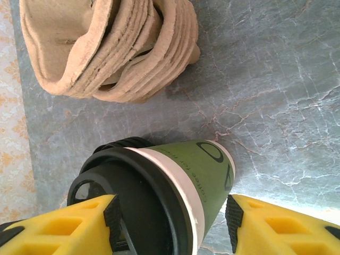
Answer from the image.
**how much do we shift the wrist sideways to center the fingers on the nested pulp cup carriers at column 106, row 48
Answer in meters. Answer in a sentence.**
The TCP must translate sideways to align with the nested pulp cup carriers at column 106, row 48, by 0.036 metres left.

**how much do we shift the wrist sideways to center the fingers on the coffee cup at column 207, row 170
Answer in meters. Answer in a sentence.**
The TCP must translate sideways to align with the coffee cup at column 207, row 170, by 0.026 metres right.

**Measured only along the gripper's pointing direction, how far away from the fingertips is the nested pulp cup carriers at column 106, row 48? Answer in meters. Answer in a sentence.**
The fingertips would draw level with the nested pulp cup carriers at column 106, row 48 after a forward move of 0.050 metres.

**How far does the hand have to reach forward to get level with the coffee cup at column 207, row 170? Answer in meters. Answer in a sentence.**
Ignoring sideways offset, the coffee cup at column 207, row 170 is ahead of the fingertips along the tool axis by 0.054 metres.

